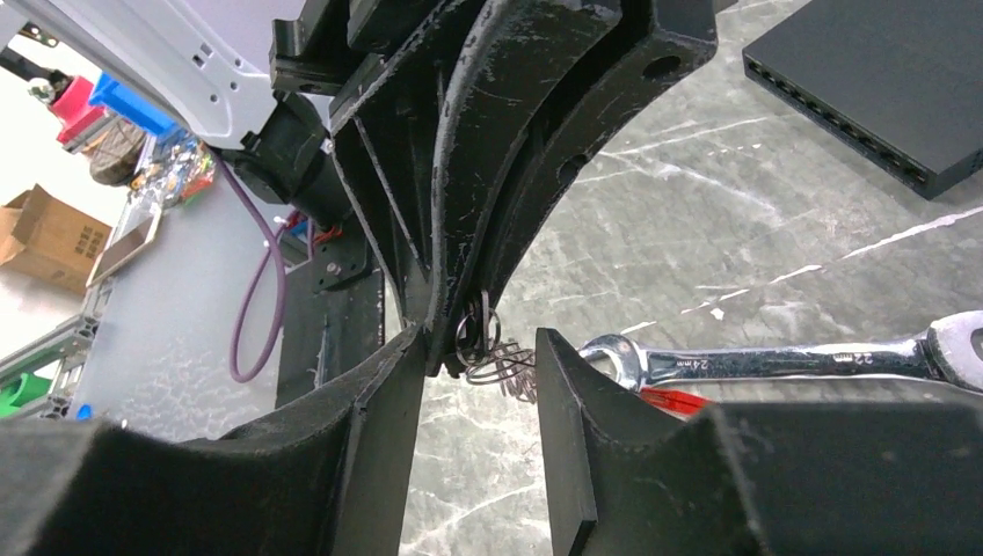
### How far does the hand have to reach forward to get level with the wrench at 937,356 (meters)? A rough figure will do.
It's 0.04 m.

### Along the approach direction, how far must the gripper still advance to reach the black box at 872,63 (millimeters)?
218 mm from the fingertips.

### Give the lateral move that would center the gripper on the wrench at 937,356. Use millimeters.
About 217 mm right, I think.

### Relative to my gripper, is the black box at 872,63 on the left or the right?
right

